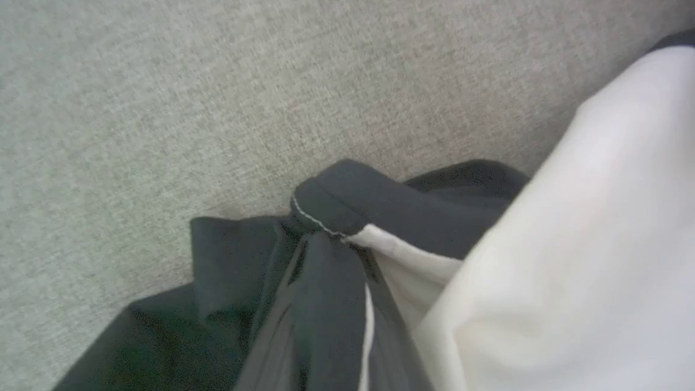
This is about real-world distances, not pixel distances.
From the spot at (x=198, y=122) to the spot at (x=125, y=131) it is 3 cm.
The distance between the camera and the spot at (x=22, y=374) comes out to 11 cm.
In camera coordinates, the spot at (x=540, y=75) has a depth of 12 cm.
